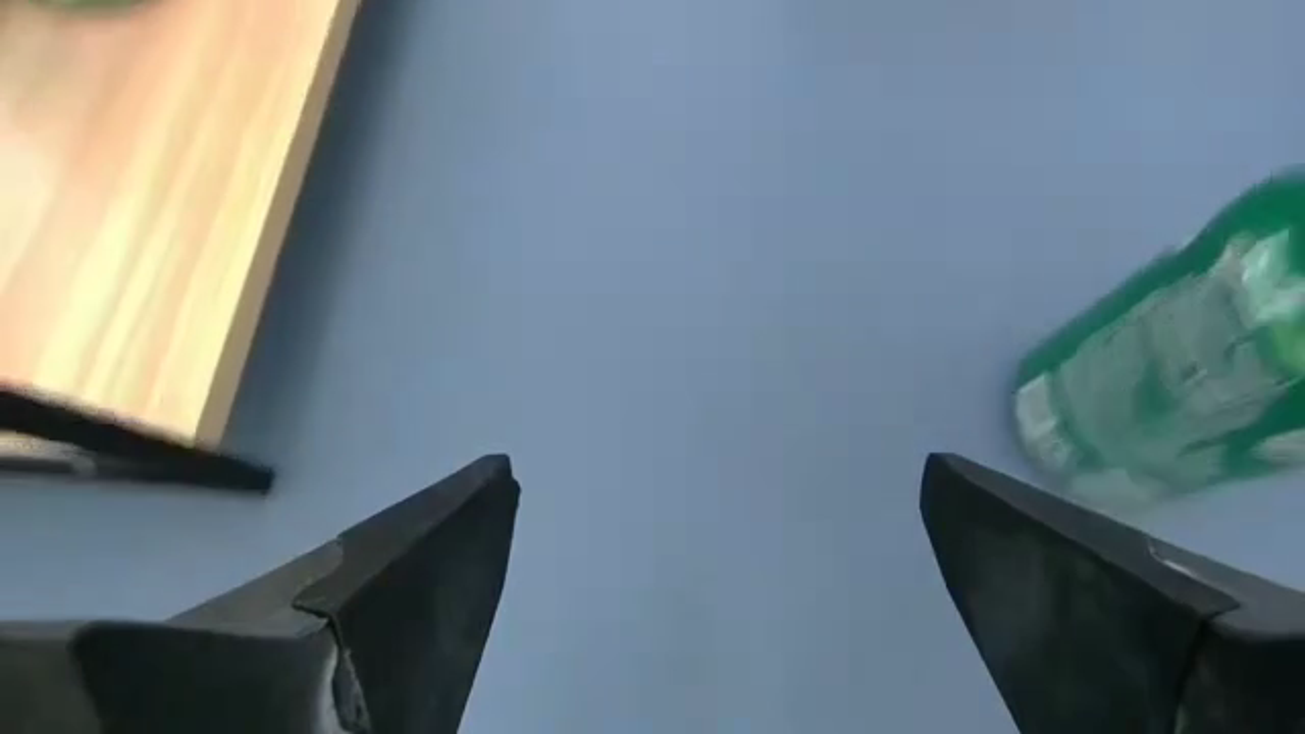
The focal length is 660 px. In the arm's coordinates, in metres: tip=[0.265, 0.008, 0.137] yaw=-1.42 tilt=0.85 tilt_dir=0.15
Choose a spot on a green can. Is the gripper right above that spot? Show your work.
Green can: at (1157, 388)
Going straight down, the gripper lands at: (691, 607)
Offset right in the image ≈ 0.119 m
Offset up in the image ≈ 0.043 m
Image right, in the arm's axes = (cos(yaw), sin(yaw)) = (cos(-1.42), sin(-1.42)) = (0.150, -0.989)
Image up, in the arm's axes = (-sin(yaw), cos(yaw)) = (0.989, 0.150)
Move = offset right · image right + offset up · image up = 0.119 · (0.150, -0.989) + 0.043 · (0.989, 0.150) = (0.060, -0.111) m
Goal = tip + move = (0.265, 0.008) + (0.060, -0.111) = (0.325, -0.103) m
Length of the move = √(0.060² + (-0.111)²) = 0.126 m
Lined up (within 0.02 m)? 0.126 ≥ 0.02, so no
